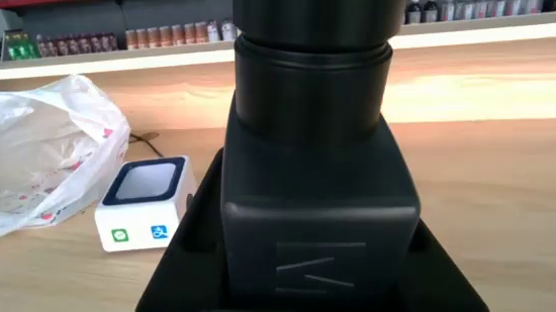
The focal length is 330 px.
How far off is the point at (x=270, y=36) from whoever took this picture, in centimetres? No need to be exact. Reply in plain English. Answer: From where the picture was taken, the point at (x=270, y=36) is about 6 centimetres away.
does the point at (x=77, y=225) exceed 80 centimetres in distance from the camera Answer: No
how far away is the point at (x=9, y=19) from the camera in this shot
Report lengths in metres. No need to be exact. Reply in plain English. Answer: The distance between the lens and the point at (x=9, y=19) is 1.92 metres.
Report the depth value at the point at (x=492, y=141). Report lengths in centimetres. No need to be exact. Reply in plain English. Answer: Seen from the camera, the point at (x=492, y=141) lies at a depth of 53 centimetres.
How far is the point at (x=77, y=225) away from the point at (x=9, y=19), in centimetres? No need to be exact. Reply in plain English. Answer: The straight-line distance between the point at (x=77, y=225) and the point at (x=9, y=19) is 218 centimetres.
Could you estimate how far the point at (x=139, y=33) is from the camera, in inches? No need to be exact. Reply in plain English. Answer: Seen from the camera, the point at (x=139, y=33) lies at a depth of 74 inches.
